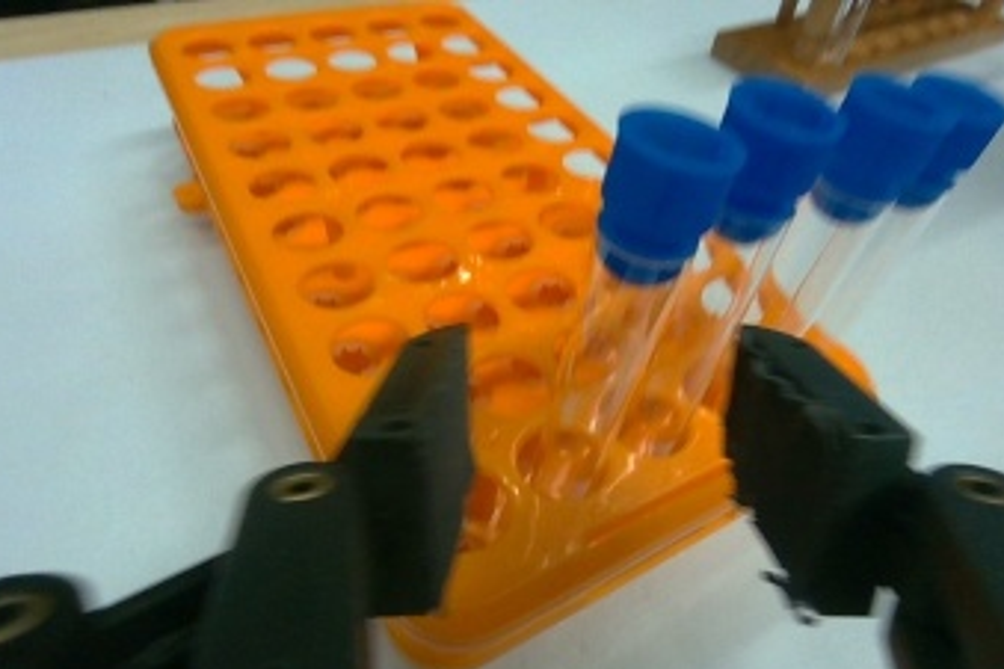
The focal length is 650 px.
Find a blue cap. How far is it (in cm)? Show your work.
Pixel: (783, 122)
Endpoints: (725, 234), (800, 86)
Size in pixels = √((800 − 725)² + (234 − 86)²) = 166 px
Physical size ≈ 2.3 cm
Depth = focal length × physical size / size in pixels = 650 × 2.3 / 166 = 9.0 cm
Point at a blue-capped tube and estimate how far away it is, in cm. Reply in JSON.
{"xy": [673, 164], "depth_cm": 7.4}
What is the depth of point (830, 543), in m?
0.07
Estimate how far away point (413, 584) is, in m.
0.08
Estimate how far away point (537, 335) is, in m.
0.15
